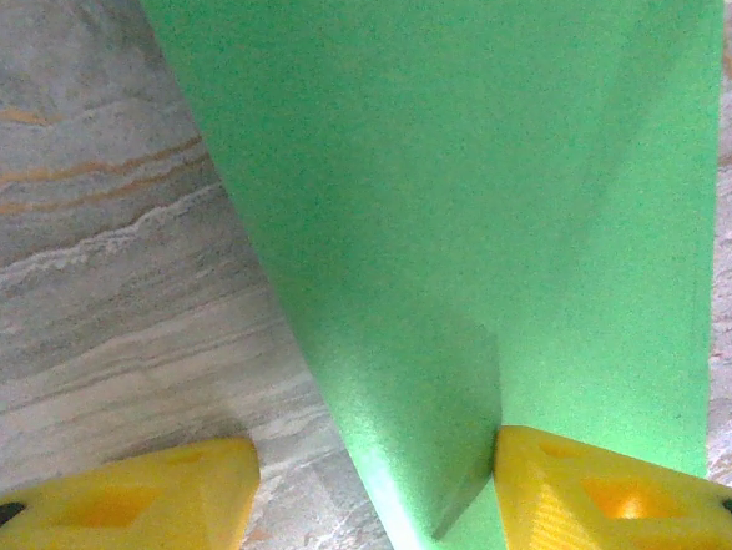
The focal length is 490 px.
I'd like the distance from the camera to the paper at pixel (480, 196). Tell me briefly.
Around 71 millimetres.
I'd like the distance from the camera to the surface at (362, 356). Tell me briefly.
Around 78 millimetres.
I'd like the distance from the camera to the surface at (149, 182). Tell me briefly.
Around 66 millimetres.
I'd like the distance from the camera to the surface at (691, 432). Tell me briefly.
Around 123 millimetres.
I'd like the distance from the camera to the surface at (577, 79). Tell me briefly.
Around 68 millimetres.
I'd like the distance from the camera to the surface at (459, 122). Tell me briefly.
Around 66 millimetres.
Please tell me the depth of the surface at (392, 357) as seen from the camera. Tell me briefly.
Roughly 79 millimetres from the viewpoint.
